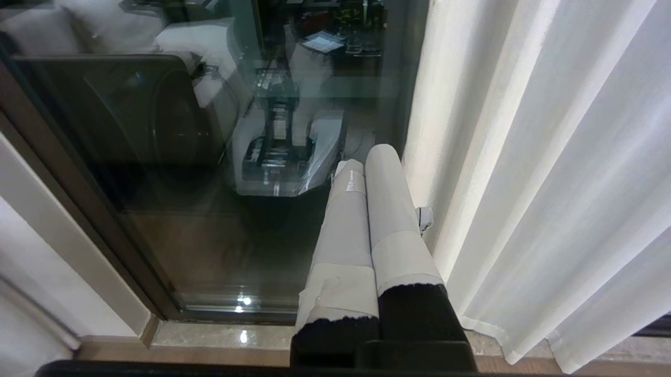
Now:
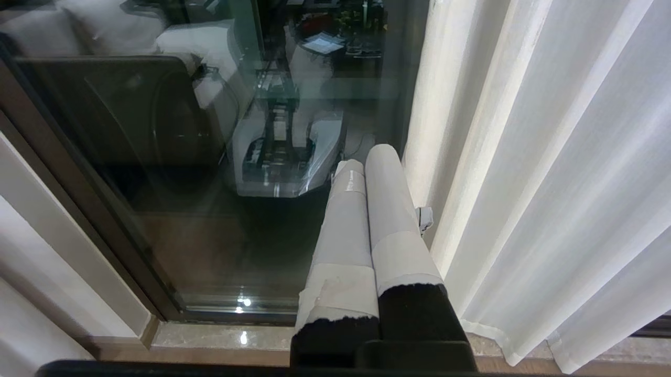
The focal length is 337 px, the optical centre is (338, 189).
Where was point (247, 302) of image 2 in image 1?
[247, 302]
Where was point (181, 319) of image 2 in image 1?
[180, 318]
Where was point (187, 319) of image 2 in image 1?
[187, 318]
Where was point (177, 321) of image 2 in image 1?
[177, 320]
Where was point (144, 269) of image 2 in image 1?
[144, 269]
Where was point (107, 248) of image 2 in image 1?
[106, 247]
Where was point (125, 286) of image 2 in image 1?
[125, 285]
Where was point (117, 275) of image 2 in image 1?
[116, 274]
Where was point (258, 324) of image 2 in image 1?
[258, 324]
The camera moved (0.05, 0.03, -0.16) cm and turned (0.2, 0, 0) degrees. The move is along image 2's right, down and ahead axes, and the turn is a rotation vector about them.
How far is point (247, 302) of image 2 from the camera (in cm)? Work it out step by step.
Same point in image 1: (247, 302)
Lens distortion: small
With the camera's turn undone = (247, 302) rotated by (-0.2, 0, 0) degrees = (247, 303)
Parallax in y = 303 - 302 = 1 px, too small to triangulate
Depth ≈ 113.5 cm
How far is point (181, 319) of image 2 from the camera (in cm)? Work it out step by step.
Same point in image 1: (180, 318)
Lens distortion: small
With the camera's turn undone = (180, 318) rotated by (-0.2, 0, 0) degrees = (180, 319)
Parallax in x = 180 - 181 = -1 px, too small to triangulate
Depth ≈ 116.3 cm
